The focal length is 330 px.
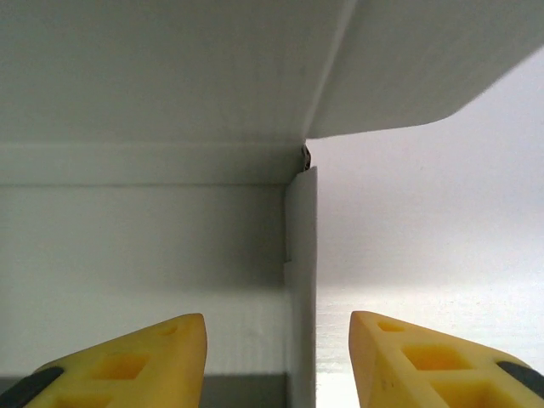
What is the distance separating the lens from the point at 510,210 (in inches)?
5.79

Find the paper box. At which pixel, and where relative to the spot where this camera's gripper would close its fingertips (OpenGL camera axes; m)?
(145, 246), offset (-0.055, 0.018, -0.045)

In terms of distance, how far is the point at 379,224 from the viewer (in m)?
0.144

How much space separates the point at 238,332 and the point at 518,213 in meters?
0.134

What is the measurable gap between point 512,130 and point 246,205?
0.125 metres

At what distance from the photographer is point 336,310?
0.464ft

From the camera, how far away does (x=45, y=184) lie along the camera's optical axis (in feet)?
0.446

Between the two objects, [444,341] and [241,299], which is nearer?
[444,341]

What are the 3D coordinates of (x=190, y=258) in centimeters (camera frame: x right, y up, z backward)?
(-3.5, -2.3, -14.0)

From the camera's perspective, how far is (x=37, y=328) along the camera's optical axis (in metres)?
0.135

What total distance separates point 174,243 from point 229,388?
0.211ft

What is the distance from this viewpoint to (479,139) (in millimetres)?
148

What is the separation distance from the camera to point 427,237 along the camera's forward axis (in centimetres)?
14.5

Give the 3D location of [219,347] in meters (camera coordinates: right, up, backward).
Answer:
(-0.023, -0.060, -0.138)

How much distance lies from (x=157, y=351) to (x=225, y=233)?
0.240ft

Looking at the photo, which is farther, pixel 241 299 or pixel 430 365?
pixel 241 299

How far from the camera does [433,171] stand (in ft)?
0.480
